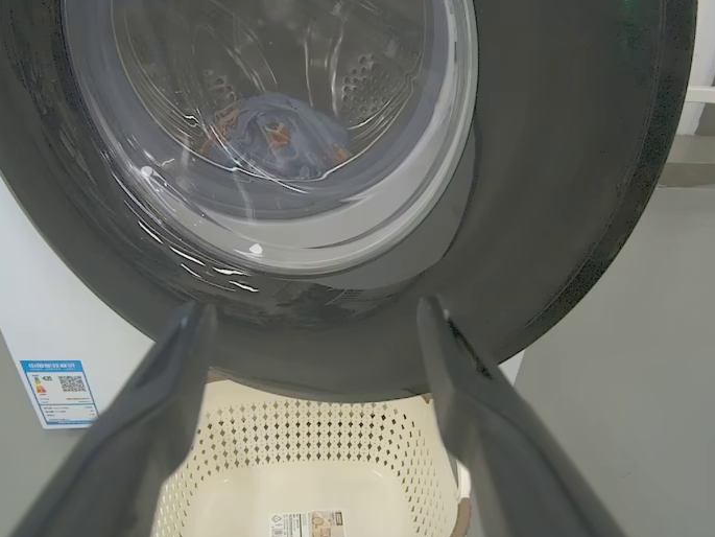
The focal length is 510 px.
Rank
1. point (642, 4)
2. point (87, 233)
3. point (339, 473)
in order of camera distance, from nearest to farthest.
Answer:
point (642, 4), point (87, 233), point (339, 473)

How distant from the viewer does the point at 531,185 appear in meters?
0.28

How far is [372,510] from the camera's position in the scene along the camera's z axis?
1.876 feet

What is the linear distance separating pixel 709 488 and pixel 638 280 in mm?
457

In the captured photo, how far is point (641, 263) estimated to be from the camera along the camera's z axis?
1044mm

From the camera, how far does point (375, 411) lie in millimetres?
586

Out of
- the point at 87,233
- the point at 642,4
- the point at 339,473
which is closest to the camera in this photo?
the point at 642,4

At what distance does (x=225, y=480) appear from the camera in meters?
0.59

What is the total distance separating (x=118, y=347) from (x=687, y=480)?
66.5 centimetres

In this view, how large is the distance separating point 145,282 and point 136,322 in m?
0.04

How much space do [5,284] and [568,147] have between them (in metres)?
0.51

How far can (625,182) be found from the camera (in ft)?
0.81

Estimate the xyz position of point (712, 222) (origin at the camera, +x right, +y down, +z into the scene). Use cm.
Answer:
(83.4, -11.0, 122.7)

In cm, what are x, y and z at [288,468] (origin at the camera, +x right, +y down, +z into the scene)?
(-8.0, 22.9, 60.5)

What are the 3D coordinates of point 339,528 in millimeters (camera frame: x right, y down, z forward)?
(-19, 268, 553)

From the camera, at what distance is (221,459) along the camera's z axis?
586 millimetres

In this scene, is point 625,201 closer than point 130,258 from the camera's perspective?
Yes

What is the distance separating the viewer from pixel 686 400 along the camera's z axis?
2.422 feet

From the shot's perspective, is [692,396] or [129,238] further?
[692,396]

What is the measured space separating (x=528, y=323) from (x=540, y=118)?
122 millimetres

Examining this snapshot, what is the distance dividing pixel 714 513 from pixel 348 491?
402 mm

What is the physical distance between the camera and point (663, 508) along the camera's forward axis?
597 millimetres
